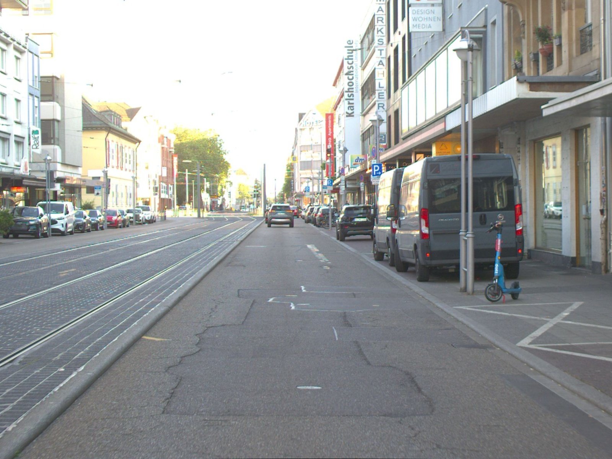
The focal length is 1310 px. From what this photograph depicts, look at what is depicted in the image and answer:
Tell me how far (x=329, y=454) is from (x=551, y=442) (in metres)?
1.55

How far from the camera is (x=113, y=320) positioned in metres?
16.4

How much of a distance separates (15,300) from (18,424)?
11609 millimetres

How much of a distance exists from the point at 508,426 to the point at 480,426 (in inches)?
7.7

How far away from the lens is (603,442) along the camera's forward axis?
28.4 ft

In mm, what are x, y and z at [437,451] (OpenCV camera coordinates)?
(824, 1384, 8207)

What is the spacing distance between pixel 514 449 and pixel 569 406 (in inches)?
81.1

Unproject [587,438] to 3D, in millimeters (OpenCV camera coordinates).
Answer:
(1891, 1397, 8807)

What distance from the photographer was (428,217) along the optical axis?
25989 mm

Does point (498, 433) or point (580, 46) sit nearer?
point (498, 433)

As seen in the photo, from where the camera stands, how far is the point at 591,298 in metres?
20.5

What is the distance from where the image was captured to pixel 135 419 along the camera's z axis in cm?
946

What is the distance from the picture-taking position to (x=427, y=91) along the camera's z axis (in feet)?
179

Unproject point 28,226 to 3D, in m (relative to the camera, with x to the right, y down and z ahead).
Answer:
(-14.09, -0.14, 66.59)

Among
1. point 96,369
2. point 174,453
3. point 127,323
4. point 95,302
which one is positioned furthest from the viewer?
point 95,302

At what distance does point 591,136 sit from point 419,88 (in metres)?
29.1

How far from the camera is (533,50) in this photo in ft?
121

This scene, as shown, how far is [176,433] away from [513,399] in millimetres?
3086

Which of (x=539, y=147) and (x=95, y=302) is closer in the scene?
(x=95, y=302)

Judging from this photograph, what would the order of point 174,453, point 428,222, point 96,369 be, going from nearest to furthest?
point 174,453
point 96,369
point 428,222

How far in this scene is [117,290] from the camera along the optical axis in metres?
22.0

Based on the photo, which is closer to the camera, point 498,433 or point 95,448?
point 95,448

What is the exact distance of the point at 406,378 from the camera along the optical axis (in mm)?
11747
